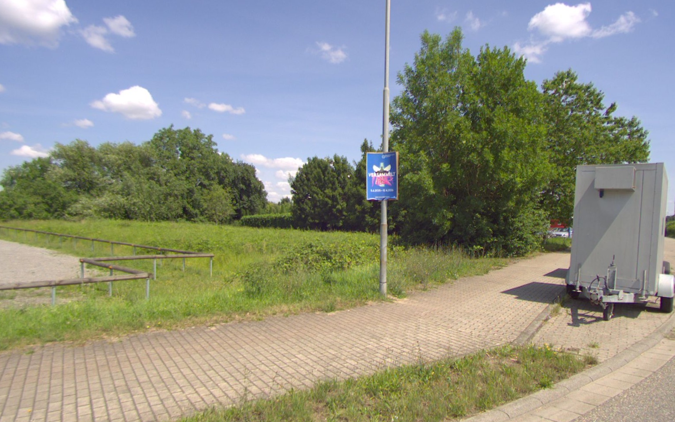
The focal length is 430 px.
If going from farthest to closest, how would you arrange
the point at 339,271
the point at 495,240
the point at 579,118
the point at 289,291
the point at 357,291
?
the point at 579,118
the point at 495,240
the point at 339,271
the point at 357,291
the point at 289,291

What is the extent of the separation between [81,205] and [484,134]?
6095cm

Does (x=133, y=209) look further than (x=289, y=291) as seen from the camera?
Yes

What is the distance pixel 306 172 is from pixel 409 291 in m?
54.2

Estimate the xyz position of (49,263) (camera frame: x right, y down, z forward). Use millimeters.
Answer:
(-13707, 2441, 20660)

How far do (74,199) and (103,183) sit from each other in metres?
4.46

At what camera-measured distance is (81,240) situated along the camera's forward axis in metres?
33.8

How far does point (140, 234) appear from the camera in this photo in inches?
1300

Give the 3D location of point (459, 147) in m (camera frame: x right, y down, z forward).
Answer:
(4.73, -2.34, 16.70)

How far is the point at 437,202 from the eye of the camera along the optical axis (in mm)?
17355

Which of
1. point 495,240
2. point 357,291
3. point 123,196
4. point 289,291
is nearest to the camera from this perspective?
point 289,291

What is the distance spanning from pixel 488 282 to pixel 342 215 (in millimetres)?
42056

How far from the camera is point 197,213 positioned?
7717 centimetres

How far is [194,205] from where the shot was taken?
7693cm

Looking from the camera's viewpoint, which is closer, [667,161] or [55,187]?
[667,161]

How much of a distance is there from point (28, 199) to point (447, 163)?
2415 inches

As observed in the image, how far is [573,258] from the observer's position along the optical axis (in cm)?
814

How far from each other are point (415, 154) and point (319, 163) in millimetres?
34979

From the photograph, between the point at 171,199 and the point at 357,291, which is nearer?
the point at 357,291

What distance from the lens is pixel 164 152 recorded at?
76.3 meters

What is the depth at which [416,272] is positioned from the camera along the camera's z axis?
9.99m

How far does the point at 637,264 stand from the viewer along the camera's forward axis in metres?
7.61

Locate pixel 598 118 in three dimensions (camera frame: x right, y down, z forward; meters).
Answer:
(13.86, -4.71, 23.06)
